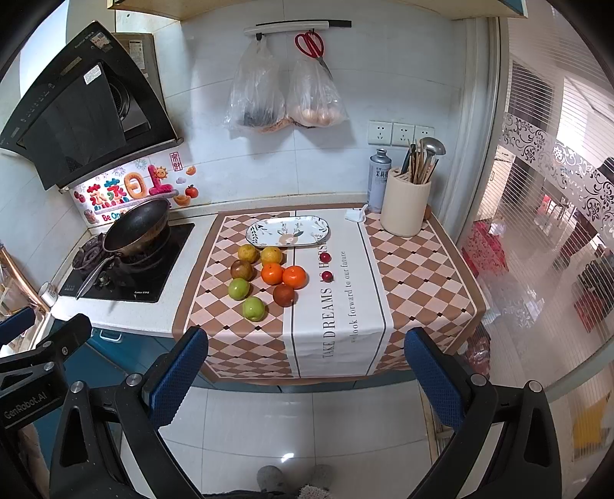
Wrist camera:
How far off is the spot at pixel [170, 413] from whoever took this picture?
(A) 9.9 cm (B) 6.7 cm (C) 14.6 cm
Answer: (B) 6.7 cm
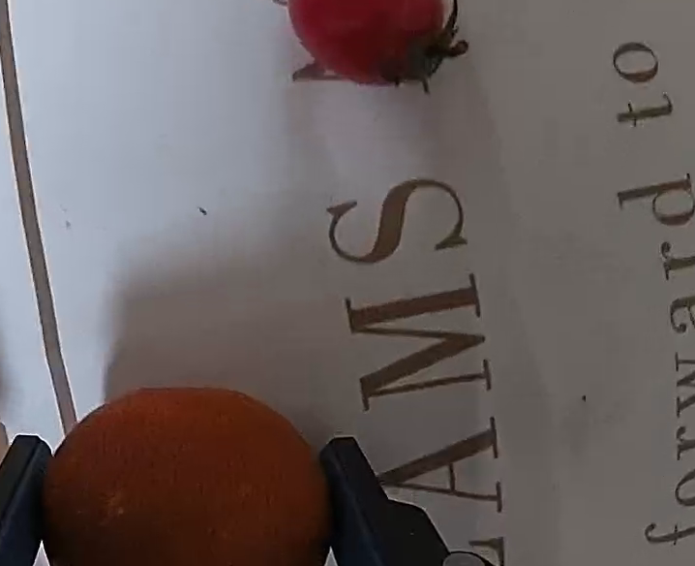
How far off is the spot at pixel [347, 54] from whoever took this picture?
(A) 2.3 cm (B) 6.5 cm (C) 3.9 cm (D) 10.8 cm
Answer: (D) 10.8 cm
